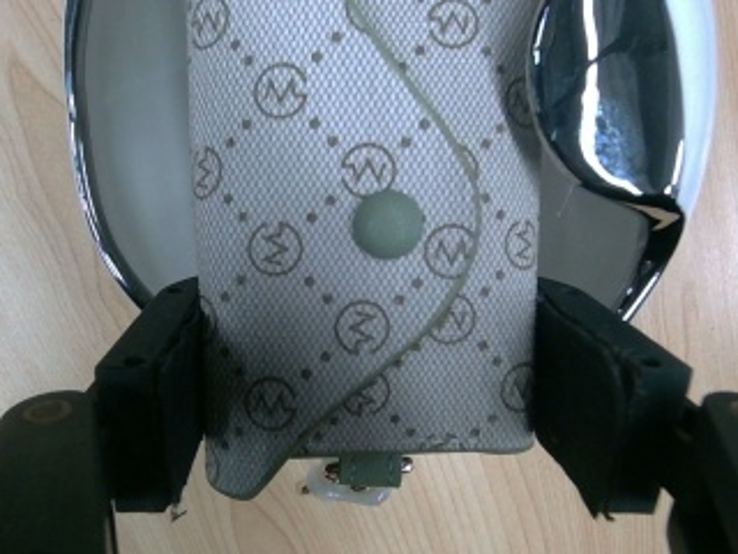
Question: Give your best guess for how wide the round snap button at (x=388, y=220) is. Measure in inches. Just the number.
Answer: 0.4

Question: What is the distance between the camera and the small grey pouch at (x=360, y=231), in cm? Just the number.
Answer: 8.0

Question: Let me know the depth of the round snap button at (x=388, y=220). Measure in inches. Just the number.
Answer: 3.1

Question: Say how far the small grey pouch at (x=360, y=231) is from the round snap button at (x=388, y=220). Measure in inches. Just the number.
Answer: 0.2

